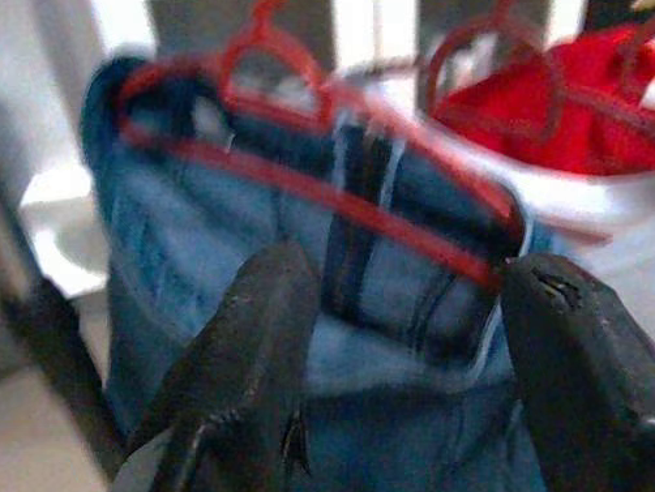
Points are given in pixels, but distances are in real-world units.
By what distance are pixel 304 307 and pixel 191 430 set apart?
0.102 ft

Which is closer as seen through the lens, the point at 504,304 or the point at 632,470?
the point at 632,470

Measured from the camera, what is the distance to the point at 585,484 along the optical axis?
2.60 inches

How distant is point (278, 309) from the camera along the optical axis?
75mm

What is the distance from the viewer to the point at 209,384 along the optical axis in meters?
0.07

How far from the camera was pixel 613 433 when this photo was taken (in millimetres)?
59

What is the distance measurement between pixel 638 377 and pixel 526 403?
0.084 feet

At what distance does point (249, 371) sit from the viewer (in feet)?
0.22

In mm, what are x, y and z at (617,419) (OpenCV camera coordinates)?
(33, 20, 59)

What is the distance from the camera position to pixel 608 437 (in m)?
0.06

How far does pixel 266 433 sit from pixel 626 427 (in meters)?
0.04

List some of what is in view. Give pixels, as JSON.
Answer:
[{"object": "red hanger", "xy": [322, 99]}]

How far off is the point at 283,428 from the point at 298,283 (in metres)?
0.02

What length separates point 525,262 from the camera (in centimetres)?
8.8

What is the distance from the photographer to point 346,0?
2.451 ft

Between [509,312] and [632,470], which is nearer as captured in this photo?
[632,470]

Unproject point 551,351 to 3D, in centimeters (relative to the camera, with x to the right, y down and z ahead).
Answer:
(3.2, 1.5, 7.5)
